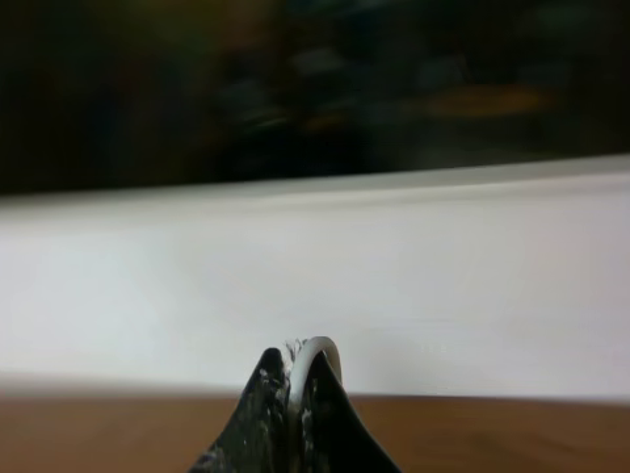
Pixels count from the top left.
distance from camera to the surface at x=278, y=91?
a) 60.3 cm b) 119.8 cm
a
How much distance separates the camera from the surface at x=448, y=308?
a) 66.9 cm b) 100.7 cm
a
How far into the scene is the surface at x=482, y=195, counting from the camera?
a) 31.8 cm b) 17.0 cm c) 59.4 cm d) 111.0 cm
c
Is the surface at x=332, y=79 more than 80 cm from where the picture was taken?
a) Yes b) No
b
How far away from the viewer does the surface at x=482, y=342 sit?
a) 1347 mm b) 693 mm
b
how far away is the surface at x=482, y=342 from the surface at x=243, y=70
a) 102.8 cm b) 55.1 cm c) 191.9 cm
b
